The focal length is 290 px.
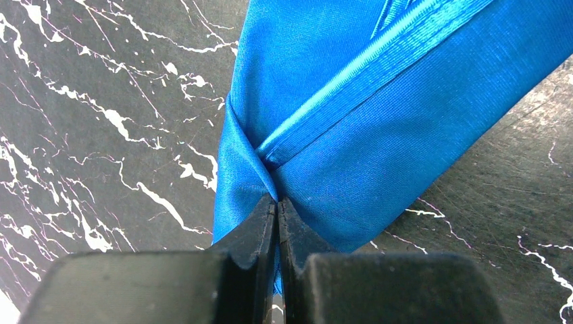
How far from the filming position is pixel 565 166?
100mm

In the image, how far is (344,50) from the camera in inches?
4.65

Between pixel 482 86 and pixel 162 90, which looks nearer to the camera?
pixel 482 86

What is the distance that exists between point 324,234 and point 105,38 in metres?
0.186

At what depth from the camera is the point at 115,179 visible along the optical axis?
22.4 cm

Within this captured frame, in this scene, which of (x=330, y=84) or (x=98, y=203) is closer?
(x=330, y=84)

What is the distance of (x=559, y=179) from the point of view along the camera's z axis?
10.1 centimetres

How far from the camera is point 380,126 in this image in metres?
0.109

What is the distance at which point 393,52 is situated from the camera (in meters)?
0.100

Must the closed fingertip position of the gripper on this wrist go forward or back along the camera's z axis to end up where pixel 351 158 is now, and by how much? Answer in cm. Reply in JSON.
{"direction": "back", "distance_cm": 3.1}

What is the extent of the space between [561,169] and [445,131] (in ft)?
0.133

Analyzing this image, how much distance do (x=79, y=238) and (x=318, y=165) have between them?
0.881 feet

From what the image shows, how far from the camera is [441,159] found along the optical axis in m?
0.110

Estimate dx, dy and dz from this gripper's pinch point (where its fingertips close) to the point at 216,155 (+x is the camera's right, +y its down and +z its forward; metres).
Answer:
(-0.035, -0.023, 0.022)

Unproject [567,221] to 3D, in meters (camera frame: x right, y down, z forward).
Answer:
(0.103, 0.020, 0.103)

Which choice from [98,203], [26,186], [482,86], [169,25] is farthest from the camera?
[26,186]

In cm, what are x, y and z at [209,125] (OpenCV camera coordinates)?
(-4.1, -2.3, 16.8)

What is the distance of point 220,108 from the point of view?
6.34 inches

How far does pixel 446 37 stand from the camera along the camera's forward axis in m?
0.094

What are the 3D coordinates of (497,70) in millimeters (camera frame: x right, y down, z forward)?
(71, -31, 95)

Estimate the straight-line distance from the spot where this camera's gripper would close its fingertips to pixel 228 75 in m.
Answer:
0.069

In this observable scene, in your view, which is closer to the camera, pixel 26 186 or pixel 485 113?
pixel 485 113

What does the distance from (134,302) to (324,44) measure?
11.7 cm

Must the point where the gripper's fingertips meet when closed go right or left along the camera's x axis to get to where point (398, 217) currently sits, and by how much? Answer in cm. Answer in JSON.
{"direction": "right", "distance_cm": 5.5}

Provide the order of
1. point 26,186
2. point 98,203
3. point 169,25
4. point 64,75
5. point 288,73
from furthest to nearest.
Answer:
point 26,186 > point 98,203 > point 64,75 > point 169,25 > point 288,73

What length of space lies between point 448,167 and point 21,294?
1.755 feet

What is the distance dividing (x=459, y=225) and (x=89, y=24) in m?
0.247
